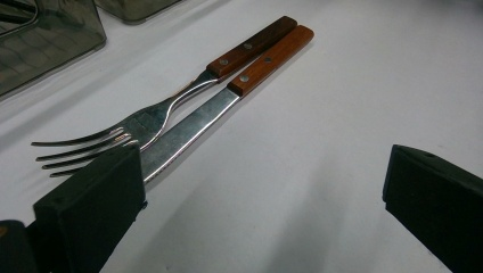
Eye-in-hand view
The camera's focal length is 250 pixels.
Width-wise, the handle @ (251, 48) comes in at 1.4 cm.
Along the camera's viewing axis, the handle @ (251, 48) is 17.8 cm out.
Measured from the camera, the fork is 13.6 cm away.
